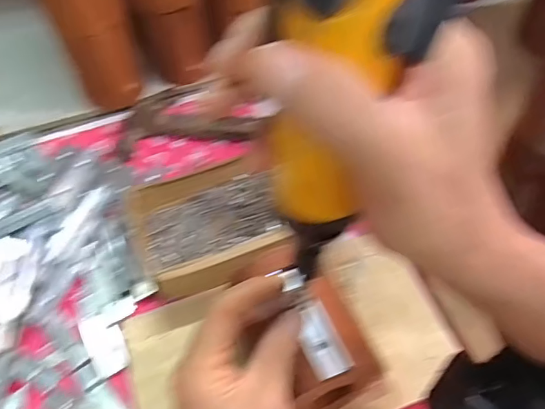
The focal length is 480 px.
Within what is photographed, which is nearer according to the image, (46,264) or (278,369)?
(278,369)

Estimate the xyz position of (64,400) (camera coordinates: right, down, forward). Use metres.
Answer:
(-0.159, 0.150, 0.369)

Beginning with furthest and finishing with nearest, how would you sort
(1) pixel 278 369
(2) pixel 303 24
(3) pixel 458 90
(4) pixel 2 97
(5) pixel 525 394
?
(4) pixel 2 97 > (1) pixel 278 369 > (5) pixel 525 394 > (3) pixel 458 90 > (2) pixel 303 24

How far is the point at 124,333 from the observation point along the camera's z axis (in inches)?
15.73

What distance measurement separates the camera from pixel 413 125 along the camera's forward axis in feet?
0.505

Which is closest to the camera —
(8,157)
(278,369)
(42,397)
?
(278,369)

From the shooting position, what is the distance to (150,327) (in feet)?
1.310

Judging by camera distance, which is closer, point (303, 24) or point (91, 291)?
point (303, 24)

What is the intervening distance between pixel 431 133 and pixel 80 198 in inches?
15.55

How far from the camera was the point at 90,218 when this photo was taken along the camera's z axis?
46.0cm

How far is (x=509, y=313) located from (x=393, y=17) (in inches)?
5.36

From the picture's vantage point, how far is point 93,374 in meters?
0.380

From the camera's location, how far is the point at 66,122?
56.4cm

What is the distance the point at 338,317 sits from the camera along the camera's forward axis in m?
0.335

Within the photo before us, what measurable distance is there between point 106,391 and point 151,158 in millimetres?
246

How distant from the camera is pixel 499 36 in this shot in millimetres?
610

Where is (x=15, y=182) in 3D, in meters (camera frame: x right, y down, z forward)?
(-0.257, -0.022, 0.485)

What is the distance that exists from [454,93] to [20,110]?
0.663m

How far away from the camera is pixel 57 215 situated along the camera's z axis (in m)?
0.455

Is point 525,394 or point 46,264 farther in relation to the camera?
point 46,264

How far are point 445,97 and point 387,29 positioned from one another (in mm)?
36

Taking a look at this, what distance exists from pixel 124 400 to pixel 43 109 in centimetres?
48.2

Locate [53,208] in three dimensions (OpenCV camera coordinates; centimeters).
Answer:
(-20.8, 0.3, 46.1)
